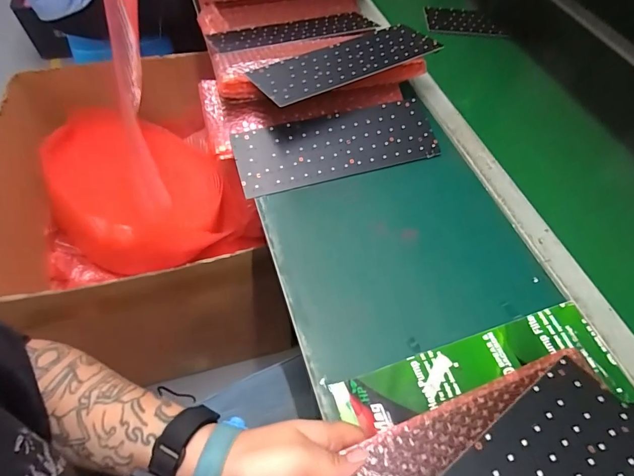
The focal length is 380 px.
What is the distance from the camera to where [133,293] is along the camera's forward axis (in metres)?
0.63

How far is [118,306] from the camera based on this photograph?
0.66 meters

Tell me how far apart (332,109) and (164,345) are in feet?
1.90

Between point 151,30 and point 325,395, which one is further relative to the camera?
point 151,30

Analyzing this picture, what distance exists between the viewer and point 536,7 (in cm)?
96.8

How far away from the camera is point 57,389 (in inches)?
12.59

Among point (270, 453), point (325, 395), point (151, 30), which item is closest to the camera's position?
point (270, 453)

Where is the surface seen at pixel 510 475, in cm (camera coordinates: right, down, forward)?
(14.1, 17.3, 28.0)

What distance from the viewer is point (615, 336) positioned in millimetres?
412

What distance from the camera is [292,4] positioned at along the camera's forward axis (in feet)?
2.38

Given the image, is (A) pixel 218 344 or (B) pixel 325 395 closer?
(B) pixel 325 395

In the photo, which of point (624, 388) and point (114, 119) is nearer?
point (624, 388)

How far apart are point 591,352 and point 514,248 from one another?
0.447 ft

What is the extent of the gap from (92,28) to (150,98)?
34.4 cm

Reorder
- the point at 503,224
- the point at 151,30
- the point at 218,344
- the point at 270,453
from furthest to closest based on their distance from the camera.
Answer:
the point at 151,30 → the point at 218,344 → the point at 503,224 → the point at 270,453

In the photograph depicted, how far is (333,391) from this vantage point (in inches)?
14.57

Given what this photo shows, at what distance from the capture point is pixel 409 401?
37.0 centimetres

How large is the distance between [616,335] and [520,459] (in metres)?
0.22

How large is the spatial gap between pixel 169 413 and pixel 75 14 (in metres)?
1.26

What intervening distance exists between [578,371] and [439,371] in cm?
12.2

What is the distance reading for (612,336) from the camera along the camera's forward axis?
412 millimetres

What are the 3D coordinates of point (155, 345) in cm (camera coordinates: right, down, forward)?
(-32.9, 21.9, 78.3)

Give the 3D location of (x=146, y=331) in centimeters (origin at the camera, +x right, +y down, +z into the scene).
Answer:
(-33.2, 18.2, 74.9)
